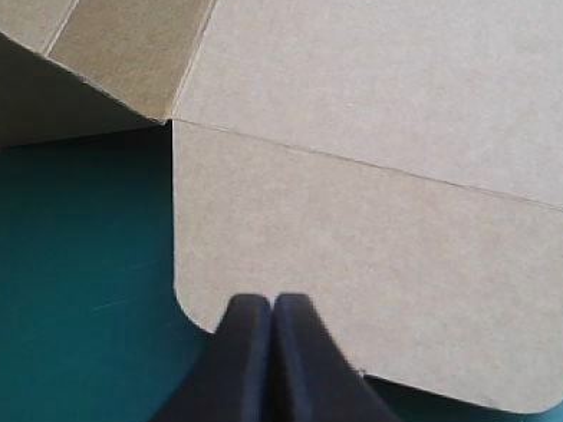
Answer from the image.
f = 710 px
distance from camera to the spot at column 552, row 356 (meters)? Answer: 0.249 meters
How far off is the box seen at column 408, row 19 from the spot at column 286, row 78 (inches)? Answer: 2.9 inches
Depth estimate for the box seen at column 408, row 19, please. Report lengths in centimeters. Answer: 35.7 centimeters
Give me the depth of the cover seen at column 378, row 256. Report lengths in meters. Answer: 0.280 meters
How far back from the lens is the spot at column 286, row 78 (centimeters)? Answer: 33.8 centimeters
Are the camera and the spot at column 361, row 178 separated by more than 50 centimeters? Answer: Nope
